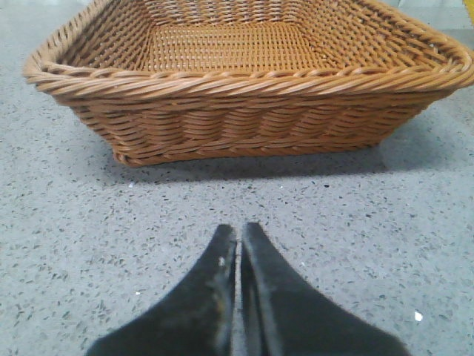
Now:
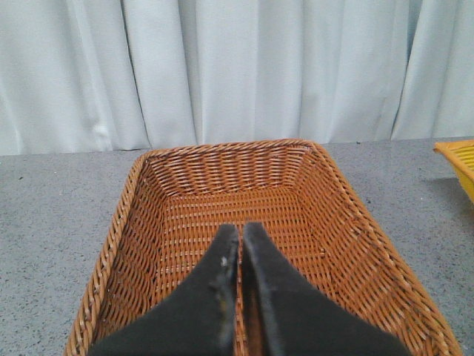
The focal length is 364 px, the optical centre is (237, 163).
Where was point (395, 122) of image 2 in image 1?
out of view
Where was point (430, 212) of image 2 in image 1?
hidden
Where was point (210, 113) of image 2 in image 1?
out of view
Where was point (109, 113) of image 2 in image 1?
out of view
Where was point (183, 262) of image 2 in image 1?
[173, 63]
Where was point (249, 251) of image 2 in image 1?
on the gripper
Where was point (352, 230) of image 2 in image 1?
[361, 20]
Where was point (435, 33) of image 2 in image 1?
out of view
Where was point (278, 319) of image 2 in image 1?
on the gripper
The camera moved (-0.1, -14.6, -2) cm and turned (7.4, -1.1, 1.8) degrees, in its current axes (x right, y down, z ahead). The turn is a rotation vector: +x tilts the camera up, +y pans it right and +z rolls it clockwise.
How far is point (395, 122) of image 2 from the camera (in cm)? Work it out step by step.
Same point in image 1: out of view, so can't triangulate
Depth ≈ 63.6 cm
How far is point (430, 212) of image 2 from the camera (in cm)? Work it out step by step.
Same point in image 1: hidden, so can't triangulate
Depth ≈ 45.7 cm
